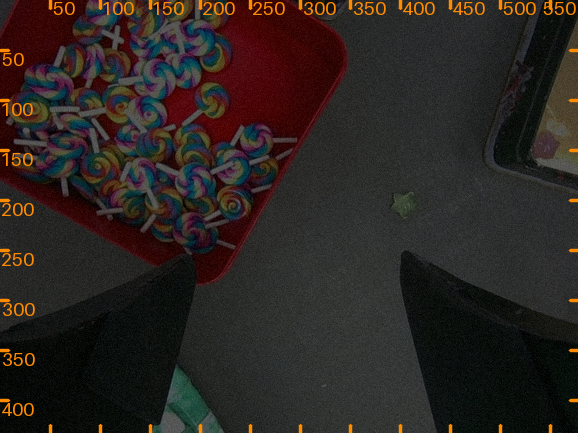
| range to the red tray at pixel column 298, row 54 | 10.4 inches |
